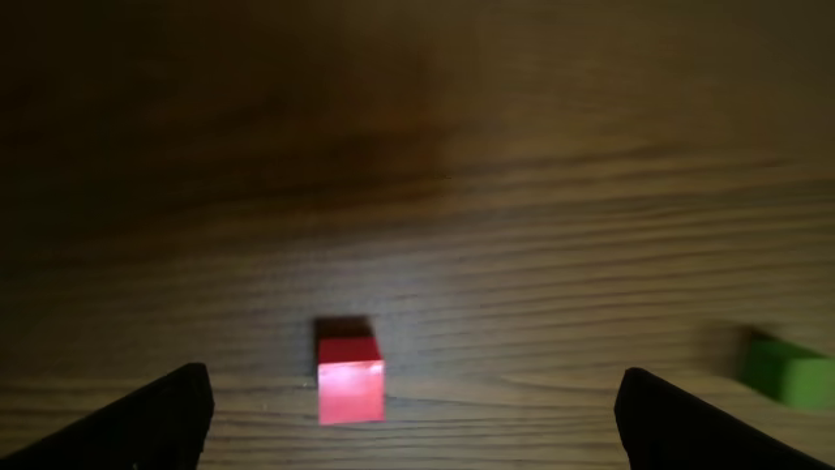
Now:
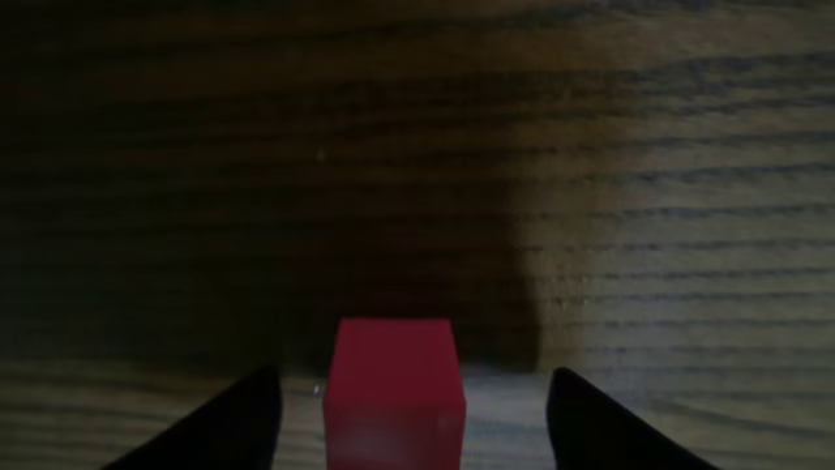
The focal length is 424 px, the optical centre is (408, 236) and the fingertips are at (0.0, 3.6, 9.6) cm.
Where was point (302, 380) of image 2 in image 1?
[298, 379]
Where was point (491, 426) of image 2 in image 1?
[403, 401]
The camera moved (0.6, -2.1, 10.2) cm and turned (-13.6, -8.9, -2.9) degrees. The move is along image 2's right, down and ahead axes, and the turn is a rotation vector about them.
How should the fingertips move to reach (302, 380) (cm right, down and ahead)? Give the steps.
In image 1: (298, 379)
Lens distortion: small
Without the rotation = (298, 379) rotated by (13.6, 8.9, 2.9) degrees = (366, 267)
Disparity in y = 267 - 380 = -113 px
Pixels from centre = 267 - 236 = 31 px
Depth = (focal length × move down - pixels from centre × move ahead) / disparity = (424 × (-2.1) - 31 × 10.2) / (-113) = (-890.4 - 316.2) / (-113) = -1206.6 / (-113) = 10.7 cm
Right of the camera = (x - centre x) × depth / focal length = (302 - 408) × 10.7 / 424 = -2.7 cm
Down from the camera = (y - centre y) × depth / focal length = (380 - 236) × 10.7 / 424 = 3.6 cm
From the fingertips = (right, down, depth) - fingertips = (-2.7, 3.6, 10.7) - (0.0, 3.6, 9.6) = (-2.7, 0.0, 1.1) cm
Is that point where the fingertips would close? maybe
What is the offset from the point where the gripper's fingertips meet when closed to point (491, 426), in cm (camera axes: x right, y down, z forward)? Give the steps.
In image 1: (403, 401)
Lens distortion: small
Without the rotation = (403, 401) rotated by (13.6, 8.9, 2.9) degrees = (462, 295)
Disparity in y = 295 - 426 = -131 px
Pixels from centre = 295 - 236 = 59 px
Depth = (focal length × move down - pixels from centre × move ahead) / disparity = (424 × (-2.1) - 59 × 10.2) / (-131) = (-890.4 - 601.8) / (-131) = -1492.2 / (-131) = 11.4 cm
Right of the camera = (x - centre x) × depth / focal length = (491 - 408) × 11.4 / 424 = 2.2 cm
Down from the camera = (y - centre y) × depth / focal length = (426 - 236) × 11.4 / 424 = 5.1 cm
From the fingertips = (right, down, depth) - fingertips = (2.2, 5.1, 11.4) - (0.0, 3.6, 9.6) = (2.2, 1.5, 1.8) cm
Is that point where the fingertips would close? no
